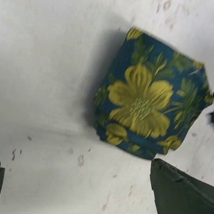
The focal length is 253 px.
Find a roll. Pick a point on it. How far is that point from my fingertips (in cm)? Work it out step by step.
Where the fingertips would meet: at (74, 162), depth: about 14.9 cm
Roll: at (149, 102), depth: about 16.6 cm
Ahead = object depth - fingertip depth = 16.6 - 14.9 = 1.7 cm
Right of the fingertips: about 4.8 cm
Down from the fingertips: about -3.8 cm
Straight-line distance = sqrt(ahead^2 + right^2 + down^2) = sqrt(1.7^2 + 4.8^2 + (-3.8)^2) = 6.4 cm
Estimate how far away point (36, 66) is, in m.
0.168
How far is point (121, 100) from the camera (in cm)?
16.8
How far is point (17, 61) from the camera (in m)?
0.159
